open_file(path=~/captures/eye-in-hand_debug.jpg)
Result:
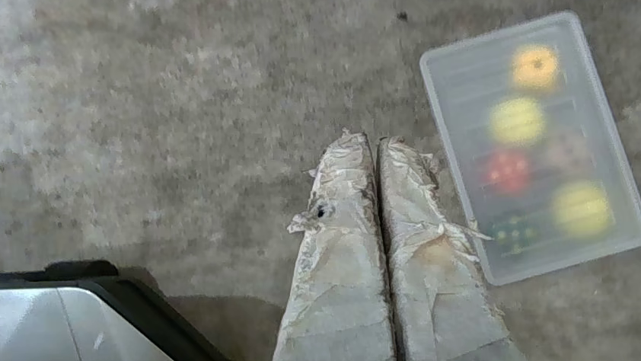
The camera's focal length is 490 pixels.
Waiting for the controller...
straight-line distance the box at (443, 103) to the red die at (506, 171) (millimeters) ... 109
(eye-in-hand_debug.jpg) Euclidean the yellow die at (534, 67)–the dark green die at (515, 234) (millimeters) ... 195
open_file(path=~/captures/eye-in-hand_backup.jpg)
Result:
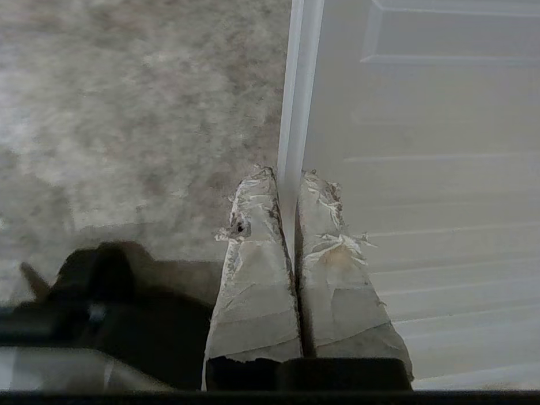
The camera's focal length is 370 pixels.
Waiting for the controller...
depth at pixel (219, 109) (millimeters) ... 522
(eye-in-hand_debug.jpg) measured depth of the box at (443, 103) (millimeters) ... 560
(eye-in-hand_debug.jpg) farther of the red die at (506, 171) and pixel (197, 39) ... pixel (197, 39)
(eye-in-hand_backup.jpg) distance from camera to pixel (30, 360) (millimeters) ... 378
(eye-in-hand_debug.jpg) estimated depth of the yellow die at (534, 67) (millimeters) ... 562
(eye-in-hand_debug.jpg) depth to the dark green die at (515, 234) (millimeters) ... 556
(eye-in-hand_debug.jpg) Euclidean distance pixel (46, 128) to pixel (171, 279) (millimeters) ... 273
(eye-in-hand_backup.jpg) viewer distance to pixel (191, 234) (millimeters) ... 601
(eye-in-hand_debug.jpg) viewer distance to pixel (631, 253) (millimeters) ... 603
